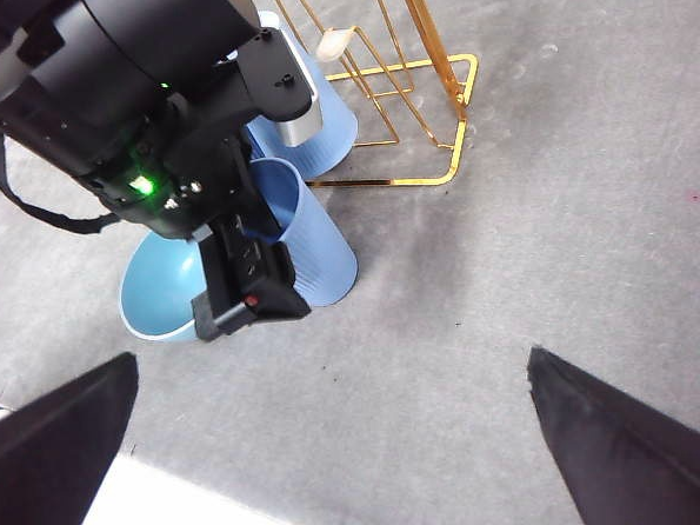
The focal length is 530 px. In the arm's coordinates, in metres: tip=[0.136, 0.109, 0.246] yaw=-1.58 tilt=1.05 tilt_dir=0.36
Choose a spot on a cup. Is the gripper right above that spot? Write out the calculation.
Cup: pixel (313, 256)
Where the gripper would land: (556, 496)
Error right in the image ≈ -0.105 m
Error up in the image ≈ 0.141 m
Image right, in the arm's axes = (cos(yaw), sin(yaw)) = (cos(-1.58), sin(-1.58)) = (-0.009, -1.000)
Image up, in the arm's axes = (-sin(yaw), cos(yaw)) = (1.000, -0.009)
Move = error right × image right + error up × image up = -0.105 × (-0.009, -1.000) + 0.141 × (1.000, -0.009) = (0.142, 0.104) m
Target = tip + move = (0.136, 0.109) + (0.142, 0.104) = (0.278, 0.213) m
Length of the move = √(0.142² + 0.104²) = 0.176 m
Lined up (within 0.02 m)? 0.176 ≥ 0.02, so no
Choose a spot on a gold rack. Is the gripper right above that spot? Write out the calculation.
Gold rack: pixel (428, 34)
Where the gripper would land: (556, 496)
Error right in the image ≈ -0.003 m
Error up in the image ≈ 0.272 m
Image right, in the arm's axes = (cos(yaw), sin(yaw)) = (cos(-1.58), sin(-1.58)) = (-0.009, -1.000)
Image up, in the arm's axes = (-sin(yaw), cos(yaw)) = (1.000, -0.009)
Move = error right × image right + error up × image up = -0.003 × (-0.009, -1.000) + 0.272 × (1.000, -0.009) = (0.272, 0.001) m
Target = tip + move = (0.136, 0.109) + (0.272, 0.001) = (0.408, 0.110) m
Length of the move = √(0.272² + 0.001²) = 0.272 m
Lined up (within 0.02 m)? 0.272 ≥ 0.02, so no
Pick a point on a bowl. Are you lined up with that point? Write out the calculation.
Bowl: pixel (160, 301)
Where the gripper would land: (556, 496)
Error right in the image ≈ -0.291 m
Error up in the image ≈ 0.168 m
Image right, in the arm's axes = (cos(yaw), sin(yaw)) = (cos(-1.58), sin(-1.58)) = (-0.009, -1.000)
Image up, in the arm's axes = (-sin(yaw), cos(yaw)) = (1.000, -0.009)
Move = error right × image right + error up × image up = -0.291 × (-0.009, -1.000) + 0.168 × (1.000, -0.009) = (0.171, 0.289) m
Target = tip + move = (0.136, 0.109) + (0.171, 0.289) = (0.307, 0.398) m
Length of the move = √(0.171² + 0.289²) = 0.336 m
Lined up (within 0.02 m)? 0.336 ≥ 0.02, so no
